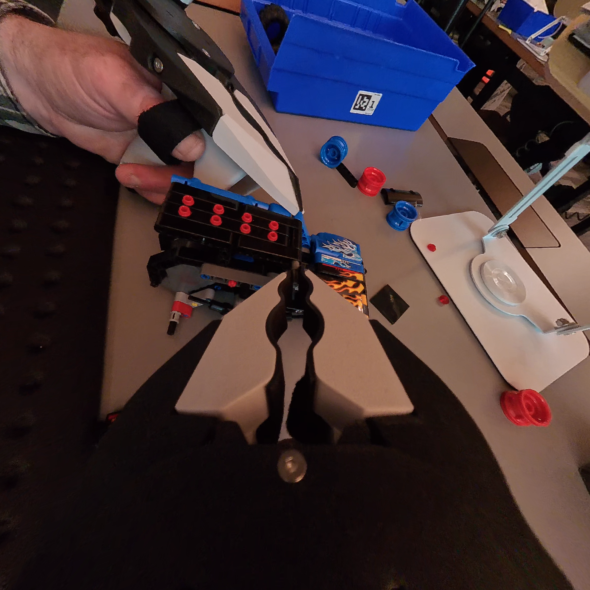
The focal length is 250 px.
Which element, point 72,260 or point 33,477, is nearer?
point 33,477

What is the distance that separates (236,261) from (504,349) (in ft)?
0.963

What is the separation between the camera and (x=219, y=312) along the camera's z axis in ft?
0.641

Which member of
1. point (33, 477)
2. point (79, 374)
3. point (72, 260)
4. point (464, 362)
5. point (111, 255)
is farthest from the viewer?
point (464, 362)

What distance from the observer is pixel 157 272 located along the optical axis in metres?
0.155

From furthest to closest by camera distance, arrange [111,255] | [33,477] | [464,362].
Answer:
1. [464,362]
2. [111,255]
3. [33,477]

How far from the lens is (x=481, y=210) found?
38.1cm

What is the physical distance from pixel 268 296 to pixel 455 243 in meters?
0.317

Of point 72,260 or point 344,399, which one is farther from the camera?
point 72,260

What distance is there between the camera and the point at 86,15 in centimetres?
33.1

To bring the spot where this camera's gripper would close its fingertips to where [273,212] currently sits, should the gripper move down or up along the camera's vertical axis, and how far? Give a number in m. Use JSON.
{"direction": "up", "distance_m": 0.036}

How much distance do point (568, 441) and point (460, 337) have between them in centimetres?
13.3

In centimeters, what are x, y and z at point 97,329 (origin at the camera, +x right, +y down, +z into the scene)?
(-13.3, 2.3, 16.7)

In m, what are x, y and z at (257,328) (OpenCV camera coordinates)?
(-0.013, 0.012, 0.089)

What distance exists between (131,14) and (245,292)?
15.1 centimetres

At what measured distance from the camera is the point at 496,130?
174.2 centimetres

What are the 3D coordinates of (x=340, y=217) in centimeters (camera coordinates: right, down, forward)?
(5.3, -9.2, 29.2)

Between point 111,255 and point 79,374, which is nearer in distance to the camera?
point 79,374

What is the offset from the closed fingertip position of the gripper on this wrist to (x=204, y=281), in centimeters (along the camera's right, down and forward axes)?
(-5.9, 0.6, 0.7)

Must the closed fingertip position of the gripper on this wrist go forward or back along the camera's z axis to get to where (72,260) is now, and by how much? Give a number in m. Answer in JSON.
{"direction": "forward", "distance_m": 0.020}

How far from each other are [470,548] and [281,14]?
569 mm

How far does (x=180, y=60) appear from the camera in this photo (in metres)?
0.131

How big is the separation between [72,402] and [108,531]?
14.0 centimetres

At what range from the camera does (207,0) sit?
0.433 meters

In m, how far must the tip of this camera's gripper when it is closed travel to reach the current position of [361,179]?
0.229

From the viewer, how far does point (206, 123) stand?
13.7cm

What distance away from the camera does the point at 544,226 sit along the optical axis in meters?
0.413
